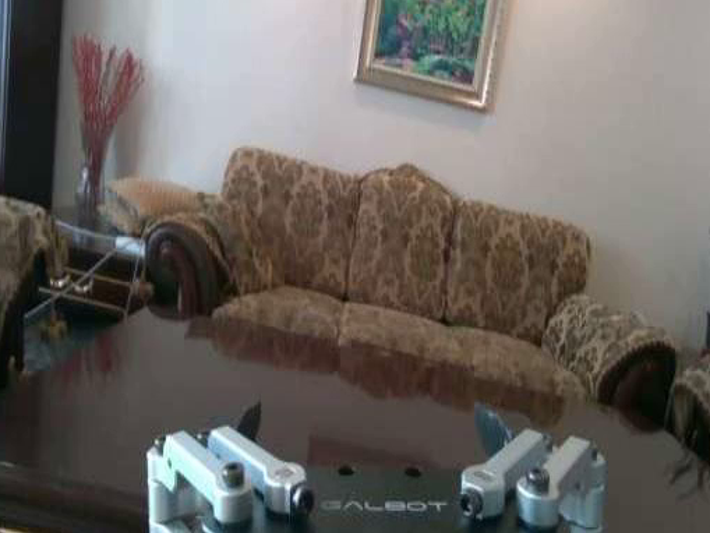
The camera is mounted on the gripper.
The distance from the camera to the spot at pixel (642,441) is 4.4 feet.
From the lens, the spot at pixel (236,148) is about 9.2 feet away.
The spot at pixel (50,84) sits 8.8 feet from the camera.
